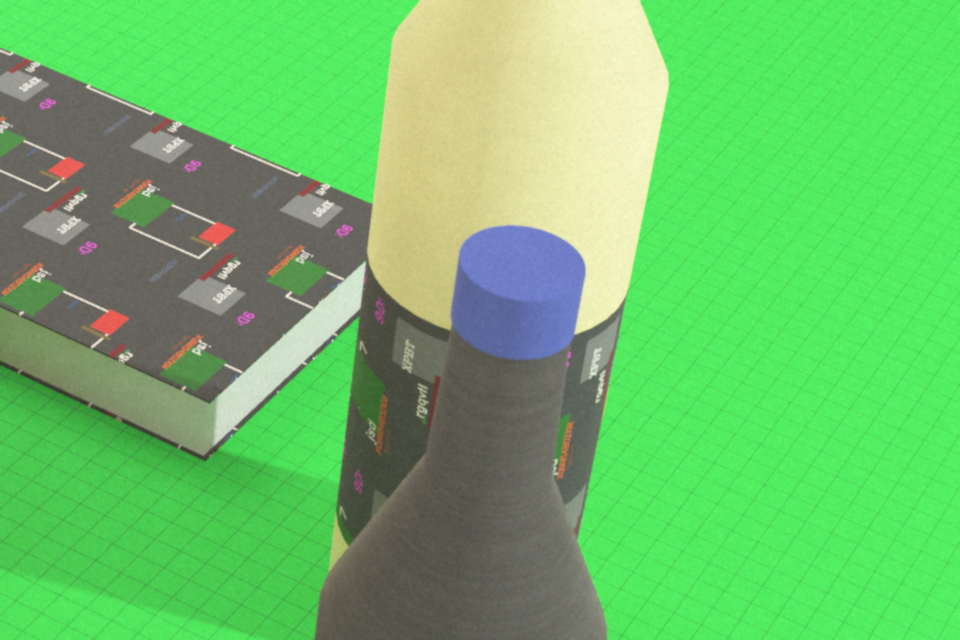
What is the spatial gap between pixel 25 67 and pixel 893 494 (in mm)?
428

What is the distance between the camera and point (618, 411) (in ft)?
3.385

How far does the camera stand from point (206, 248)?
1.035 metres

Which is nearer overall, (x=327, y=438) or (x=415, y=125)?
(x=415, y=125)

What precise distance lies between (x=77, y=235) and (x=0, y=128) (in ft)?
0.276

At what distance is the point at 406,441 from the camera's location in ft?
2.750

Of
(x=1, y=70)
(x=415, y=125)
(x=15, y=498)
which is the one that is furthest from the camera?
(x=1, y=70)

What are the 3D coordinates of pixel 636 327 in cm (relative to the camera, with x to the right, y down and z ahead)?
(6.7, 0.3, 107.9)

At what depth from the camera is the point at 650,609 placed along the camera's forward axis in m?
0.940

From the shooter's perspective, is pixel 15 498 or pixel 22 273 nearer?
pixel 15 498

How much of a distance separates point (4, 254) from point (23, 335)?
41 millimetres

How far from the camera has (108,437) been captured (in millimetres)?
979

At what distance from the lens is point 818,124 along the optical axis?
1.230 m

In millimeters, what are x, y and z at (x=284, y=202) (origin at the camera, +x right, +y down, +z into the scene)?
(-83, -50, 1068)

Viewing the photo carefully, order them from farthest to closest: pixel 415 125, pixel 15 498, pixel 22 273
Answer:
pixel 22 273
pixel 15 498
pixel 415 125

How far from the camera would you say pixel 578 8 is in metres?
0.753

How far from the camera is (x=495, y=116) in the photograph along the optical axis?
29.78 inches

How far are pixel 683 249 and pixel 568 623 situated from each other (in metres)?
0.514

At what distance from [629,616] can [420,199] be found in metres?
0.224

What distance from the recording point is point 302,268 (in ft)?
3.387

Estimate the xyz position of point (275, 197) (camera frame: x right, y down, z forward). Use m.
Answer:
(-0.087, -0.052, 1.070)

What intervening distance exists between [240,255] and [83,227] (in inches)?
2.59
